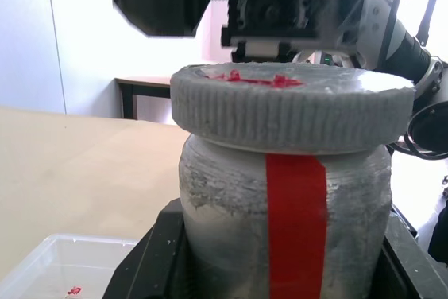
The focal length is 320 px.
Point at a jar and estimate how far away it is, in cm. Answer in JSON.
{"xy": [287, 254], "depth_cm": 5.7}
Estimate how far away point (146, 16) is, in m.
0.130
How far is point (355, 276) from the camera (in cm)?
6.2
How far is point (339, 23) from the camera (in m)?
0.163
